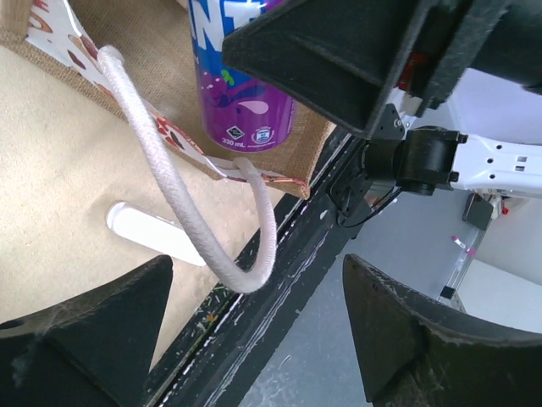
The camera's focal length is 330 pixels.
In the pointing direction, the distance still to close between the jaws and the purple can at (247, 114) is 8.6 cm.
